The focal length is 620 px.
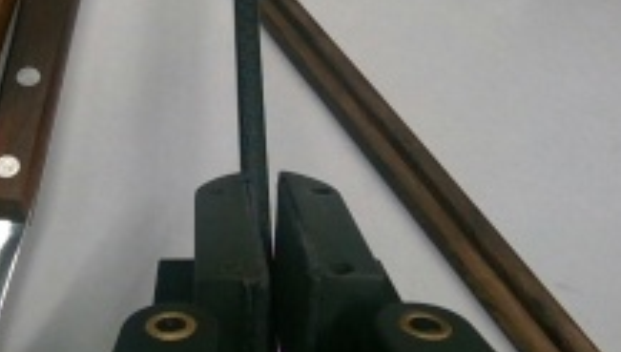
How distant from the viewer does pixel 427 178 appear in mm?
173

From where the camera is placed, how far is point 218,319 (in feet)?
0.255

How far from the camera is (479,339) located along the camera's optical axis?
0.073m

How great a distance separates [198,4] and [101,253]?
0.291 feet

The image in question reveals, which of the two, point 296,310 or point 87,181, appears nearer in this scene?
point 296,310

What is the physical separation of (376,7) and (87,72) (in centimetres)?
9.9

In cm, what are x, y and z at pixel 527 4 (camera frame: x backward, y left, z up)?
(-23.5, -7.5, 6.0)

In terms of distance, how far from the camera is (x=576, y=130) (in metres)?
0.207

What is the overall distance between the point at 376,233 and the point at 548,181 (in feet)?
0.193

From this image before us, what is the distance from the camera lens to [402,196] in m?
0.172

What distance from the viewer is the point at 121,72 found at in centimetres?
16.8

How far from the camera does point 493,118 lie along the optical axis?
0.200 meters

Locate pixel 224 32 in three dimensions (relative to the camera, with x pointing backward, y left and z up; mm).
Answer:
(-187, 26, 43)

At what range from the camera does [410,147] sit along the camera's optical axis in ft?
0.580

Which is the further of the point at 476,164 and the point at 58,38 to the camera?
the point at 476,164

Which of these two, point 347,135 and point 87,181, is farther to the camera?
point 347,135

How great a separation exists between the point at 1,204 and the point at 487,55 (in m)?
0.158

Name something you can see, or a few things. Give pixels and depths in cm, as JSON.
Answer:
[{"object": "black chopstick", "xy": [247, 15], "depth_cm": 12.7}]
